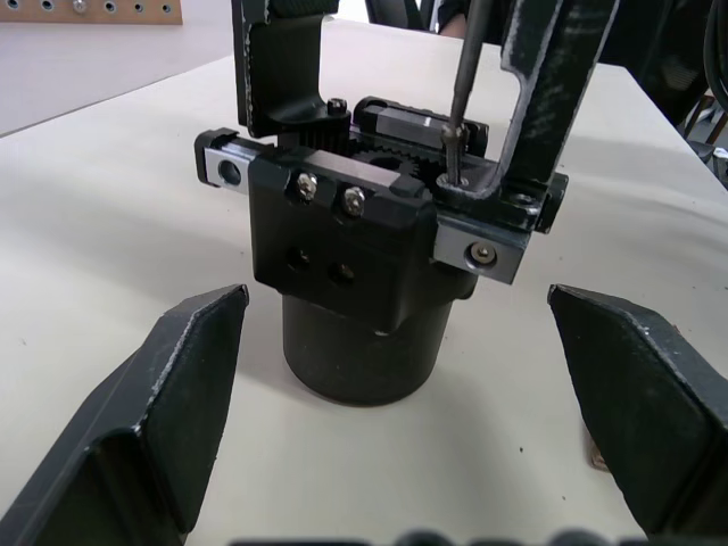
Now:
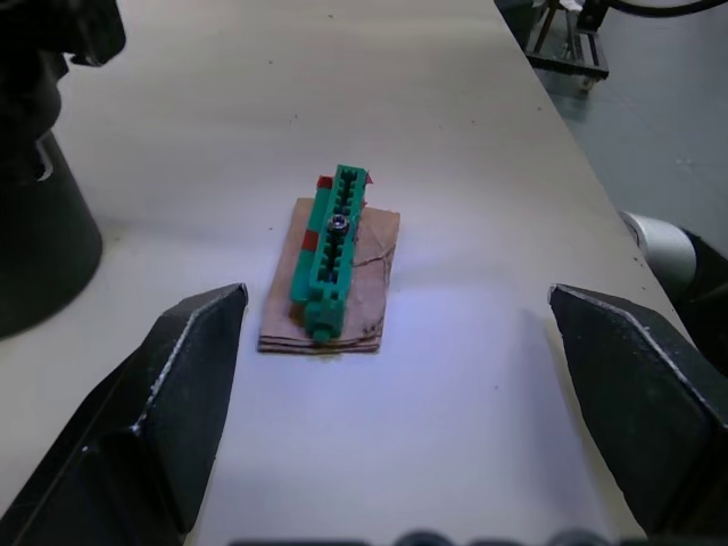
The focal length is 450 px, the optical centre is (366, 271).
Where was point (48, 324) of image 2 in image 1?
[409, 401]
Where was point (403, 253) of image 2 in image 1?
hidden
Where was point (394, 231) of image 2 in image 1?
hidden
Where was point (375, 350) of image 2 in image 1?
hidden
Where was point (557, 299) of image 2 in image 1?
on the gripper
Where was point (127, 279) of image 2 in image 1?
[461, 375]
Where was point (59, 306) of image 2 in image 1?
[416, 387]
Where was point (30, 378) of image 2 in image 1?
[408, 443]
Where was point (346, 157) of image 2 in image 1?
hidden
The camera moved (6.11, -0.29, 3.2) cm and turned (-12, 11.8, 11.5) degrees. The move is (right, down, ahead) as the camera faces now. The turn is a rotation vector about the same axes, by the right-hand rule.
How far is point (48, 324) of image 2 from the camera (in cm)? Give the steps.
Match in image 1: (409, 401)
Lens distortion: small
With the camera's turn undone = (409, 401) rotated by (12, -11.8, -11.5) degrees = (331, 302)
Parallax in x = 331 - 48 = 283 px
Pixels from centre = 331 - 366 = -35 px
Depth = (focal length * move right - pixels from centre * move ahead) / parallax = (450 * 6.11 - (-35) * 3.2) / 283 = (2749.5 - (-112)) / 283 = 2861.5 / 283 = 10.1 cm
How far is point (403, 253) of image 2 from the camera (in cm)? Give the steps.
Match in image 1: hidden, so can't triangulate
Depth by eye: about 12.0 cm
